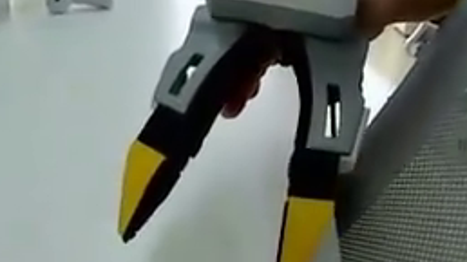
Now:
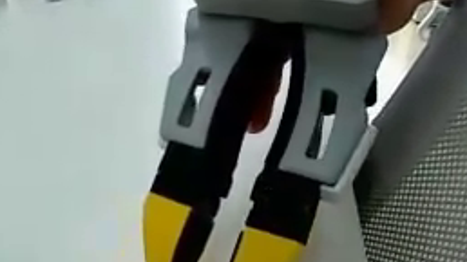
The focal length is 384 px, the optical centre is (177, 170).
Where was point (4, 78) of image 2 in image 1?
[19, 90]
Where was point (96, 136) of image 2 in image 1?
[113, 149]
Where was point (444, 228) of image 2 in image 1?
[417, 234]
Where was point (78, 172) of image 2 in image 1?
[100, 182]
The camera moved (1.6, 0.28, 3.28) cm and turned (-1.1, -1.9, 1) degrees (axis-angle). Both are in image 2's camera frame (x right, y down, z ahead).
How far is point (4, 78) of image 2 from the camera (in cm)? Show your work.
In image 1: (19, 90)
Lens distortion: too large to triangulate
Depth by eye ≈ 35.0 cm
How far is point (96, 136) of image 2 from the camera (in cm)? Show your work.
In image 1: (113, 149)
Lens distortion: small
With the camera's turn undone = (113, 149) rotated by (1.1, 1.9, -1) degrees = (126, 143)
Shift in x = 126 - 96 = 30 px
Pixels from centre = 126 - 177 = -51 px
Depth = (focal length × move right - pixels from centre × move ahead) / shift = (384 × 1.6 - (-51) × 3.28) / 30 = (614.4 - (-167.28)) / 30 = 781.68 / 30 = 26.1 cm
